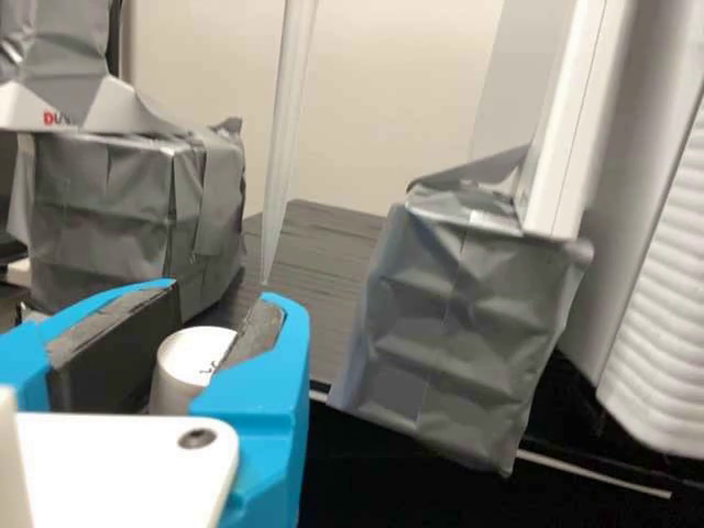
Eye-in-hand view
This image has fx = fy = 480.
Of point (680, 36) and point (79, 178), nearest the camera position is point (680, 36).
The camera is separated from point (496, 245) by 20 centimeters.
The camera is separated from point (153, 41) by 83 centimeters.
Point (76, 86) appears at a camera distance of 27 centimeters.
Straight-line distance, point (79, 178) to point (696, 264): 30 centimeters.
